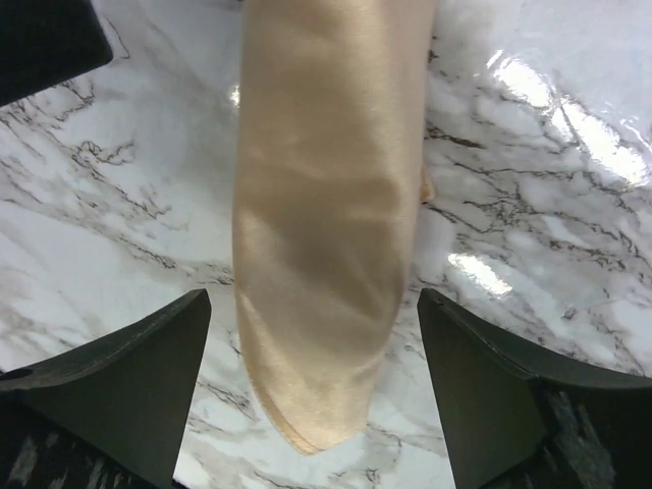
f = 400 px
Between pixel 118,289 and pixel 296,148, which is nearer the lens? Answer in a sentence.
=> In the comparison between pixel 296,148 and pixel 118,289, the closer to the camera is pixel 296,148.
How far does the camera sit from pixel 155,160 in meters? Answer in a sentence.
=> The depth at pixel 155,160 is 0.177 meters.
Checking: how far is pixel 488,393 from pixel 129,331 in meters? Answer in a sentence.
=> The direct distance between pixel 488,393 and pixel 129,331 works out to 0.088 meters.
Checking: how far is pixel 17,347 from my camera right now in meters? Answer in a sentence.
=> Pixel 17,347 is at a depth of 0.262 meters.
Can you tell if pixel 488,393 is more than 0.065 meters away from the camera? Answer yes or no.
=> Yes
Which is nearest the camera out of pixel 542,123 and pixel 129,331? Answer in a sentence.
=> Of pixel 129,331 and pixel 542,123, the one nearer the lens is pixel 129,331.
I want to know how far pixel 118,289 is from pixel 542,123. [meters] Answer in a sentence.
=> From pixel 118,289 to pixel 542,123 it is 0.215 meters.
